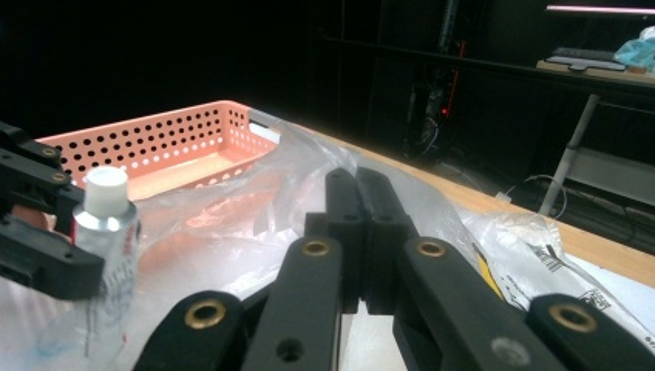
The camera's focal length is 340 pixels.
Please tell me the depth of the surface at [610, 74] as seen from the camera.
Roughly 91.4 cm.
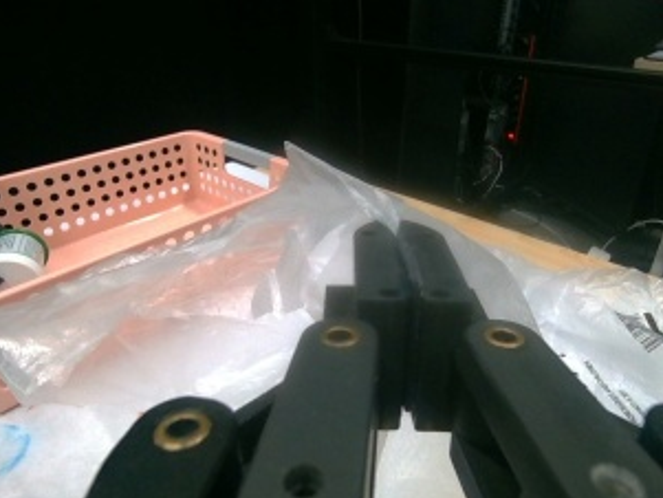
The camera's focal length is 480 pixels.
Please tell me the depth of the surface at [457, 117] as seen from the camera.
Roughly 168.1 cm.
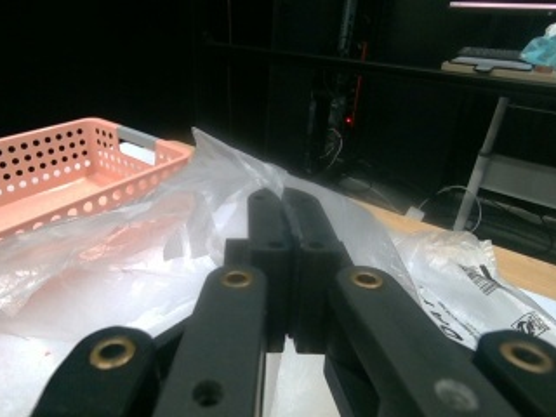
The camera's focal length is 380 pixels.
Please tell me the depth of the surface at [120, 56] as seen from the camera.
Roughly 115.9 cm.
